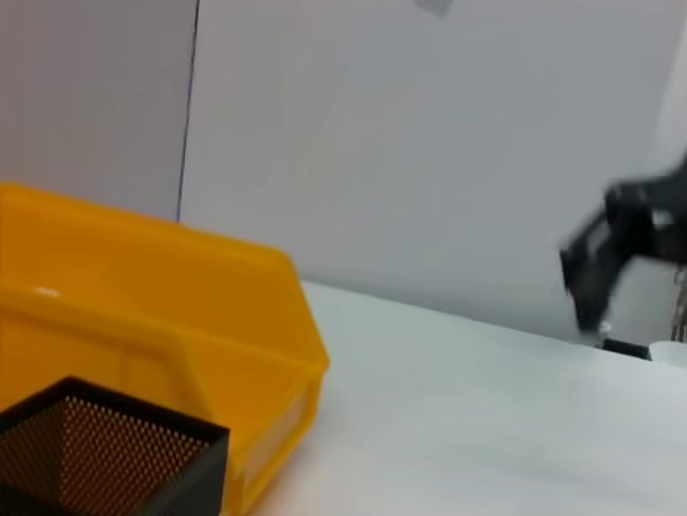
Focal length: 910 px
(1) The point at (217, 164) is how far from the camera? (in mm)
Solution: ~824 mm
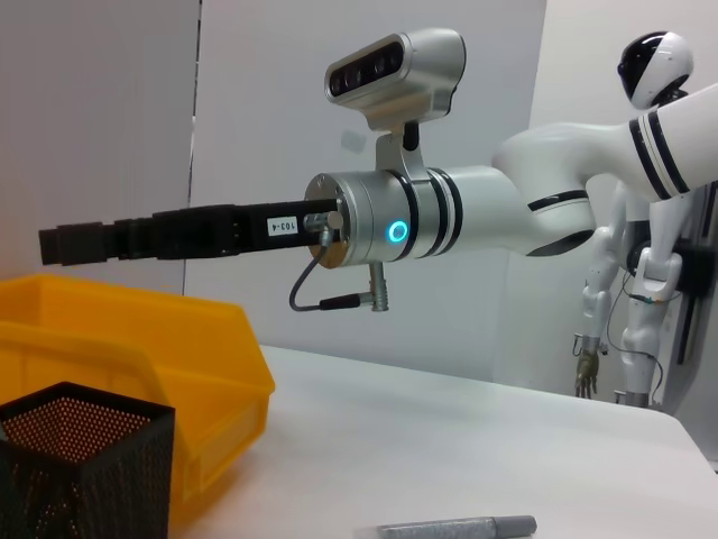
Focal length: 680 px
(2) The point at (89, 428) is how far from the camera? (in mm)
Solution: ~368 mm
